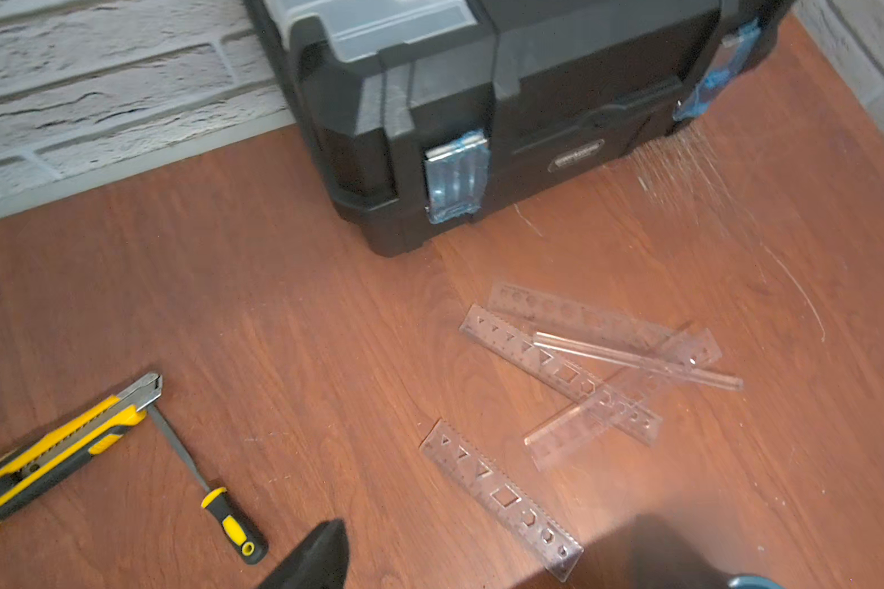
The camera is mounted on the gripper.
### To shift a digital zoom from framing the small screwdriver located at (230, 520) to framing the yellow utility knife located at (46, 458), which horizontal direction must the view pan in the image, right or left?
left

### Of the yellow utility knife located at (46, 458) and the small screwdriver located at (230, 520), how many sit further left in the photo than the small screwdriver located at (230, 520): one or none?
one

